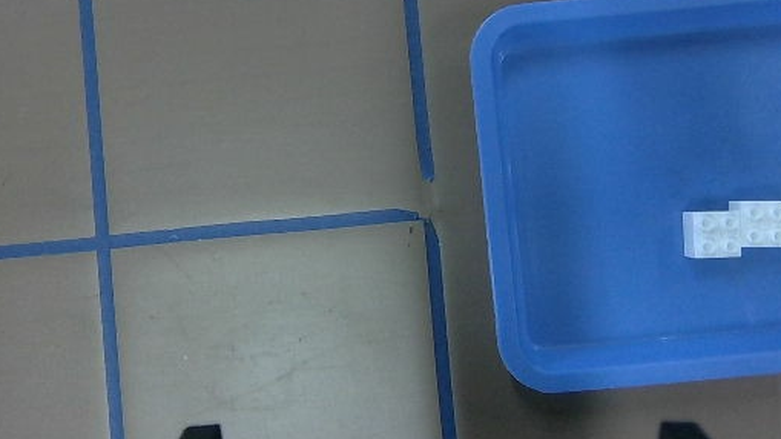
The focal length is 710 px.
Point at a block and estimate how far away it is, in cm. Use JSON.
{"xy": [711, 231], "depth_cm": 49.3}
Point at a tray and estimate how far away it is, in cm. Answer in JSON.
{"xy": [636, 111], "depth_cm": 51.6}
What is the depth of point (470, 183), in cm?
51.9
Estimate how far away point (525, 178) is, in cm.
51.6
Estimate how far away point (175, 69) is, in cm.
52.8
